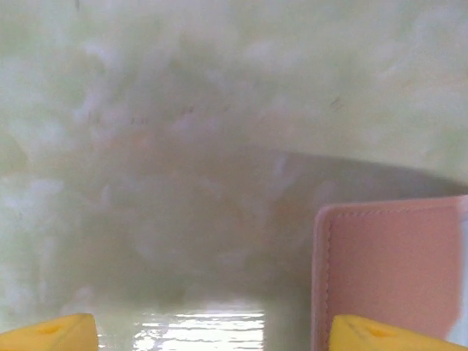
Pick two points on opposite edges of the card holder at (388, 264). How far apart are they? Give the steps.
Real span ~ 5.5 cm
Edges: (311, 301), (461, 303)
Span in the image = sqrt((461 - 311)**2 + (303 - 301)**2) = 150 px
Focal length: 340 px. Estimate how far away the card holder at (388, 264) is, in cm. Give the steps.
Depth = focal length * real span / span in the image = 340 * 5.5 / 150 = 12.5 cm
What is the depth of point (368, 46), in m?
0.115
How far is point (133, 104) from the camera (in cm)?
10.9
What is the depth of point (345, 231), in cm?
11.9
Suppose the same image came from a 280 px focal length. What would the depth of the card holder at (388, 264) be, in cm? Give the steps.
Depth = focal length * real span / span in the image = 280 * 5.5 / 150 = 10.3 cm
